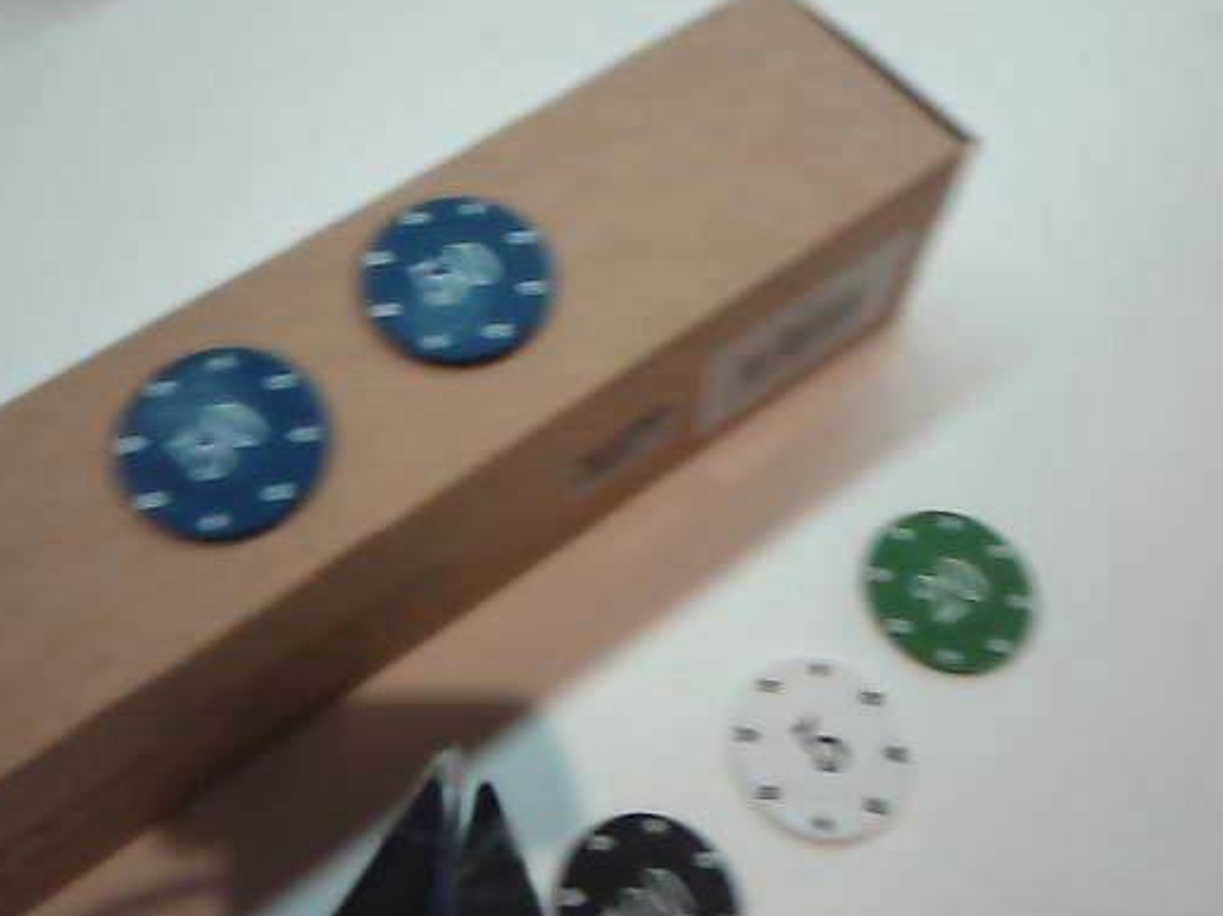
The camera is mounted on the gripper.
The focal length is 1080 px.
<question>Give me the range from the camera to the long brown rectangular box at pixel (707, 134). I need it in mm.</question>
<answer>233 mm</answer>
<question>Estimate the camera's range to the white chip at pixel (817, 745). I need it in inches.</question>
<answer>9.4 in</answer>
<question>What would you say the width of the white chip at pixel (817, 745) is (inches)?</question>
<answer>1.5 in</answer>
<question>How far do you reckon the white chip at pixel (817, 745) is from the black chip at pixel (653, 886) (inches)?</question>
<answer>1.8 in</answer>
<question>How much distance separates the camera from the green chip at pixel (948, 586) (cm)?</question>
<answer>25.5 cm</answer>
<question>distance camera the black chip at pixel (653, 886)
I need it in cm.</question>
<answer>22.7 cm</answer>
